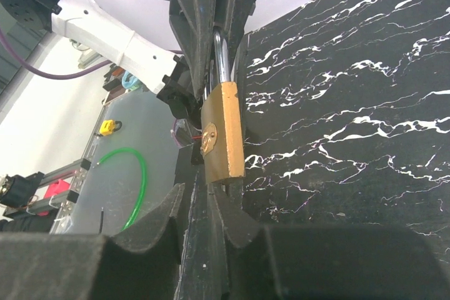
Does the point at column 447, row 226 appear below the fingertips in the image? Yes.
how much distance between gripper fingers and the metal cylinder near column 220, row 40 Close to 8.6cm.
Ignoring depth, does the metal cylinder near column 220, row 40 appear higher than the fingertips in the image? Yes.
